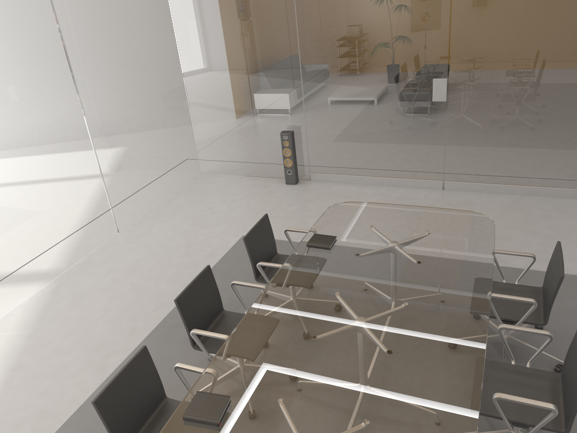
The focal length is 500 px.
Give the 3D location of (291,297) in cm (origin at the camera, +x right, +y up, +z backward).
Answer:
(2, -51, -315)

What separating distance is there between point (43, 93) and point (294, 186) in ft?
10.2

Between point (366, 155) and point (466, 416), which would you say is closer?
point (466, 416)

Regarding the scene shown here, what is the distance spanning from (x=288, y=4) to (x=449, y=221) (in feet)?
11.0

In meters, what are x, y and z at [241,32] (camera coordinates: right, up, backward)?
(-0.58, 2.25, -6.12)

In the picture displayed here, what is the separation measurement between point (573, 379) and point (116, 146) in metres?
4.93

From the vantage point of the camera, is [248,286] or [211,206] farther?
[211,206]

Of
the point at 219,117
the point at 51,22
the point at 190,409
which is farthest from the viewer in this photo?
the point at 219,117

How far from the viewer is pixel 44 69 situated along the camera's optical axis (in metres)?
4.73

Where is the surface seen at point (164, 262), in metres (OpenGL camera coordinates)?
(-1.27, -0.47, -5.14)

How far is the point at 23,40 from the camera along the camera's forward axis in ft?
14.8

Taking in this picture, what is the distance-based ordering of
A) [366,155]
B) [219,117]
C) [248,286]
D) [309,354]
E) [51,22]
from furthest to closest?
[219,117], [366,155], [51,22], [248,286], [309,354]

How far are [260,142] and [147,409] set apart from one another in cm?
448

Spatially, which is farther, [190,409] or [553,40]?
[553,40]

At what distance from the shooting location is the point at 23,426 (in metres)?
3.38

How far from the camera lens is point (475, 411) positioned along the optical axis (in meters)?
2.24

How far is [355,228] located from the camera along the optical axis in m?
3.88

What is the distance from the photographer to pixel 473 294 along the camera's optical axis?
3.00 m

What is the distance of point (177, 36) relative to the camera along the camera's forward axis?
6487 mm

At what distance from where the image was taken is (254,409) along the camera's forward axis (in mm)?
2386

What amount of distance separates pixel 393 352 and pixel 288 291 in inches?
32.9

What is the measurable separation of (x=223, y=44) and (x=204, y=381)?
15.7 feet

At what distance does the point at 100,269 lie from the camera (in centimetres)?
515
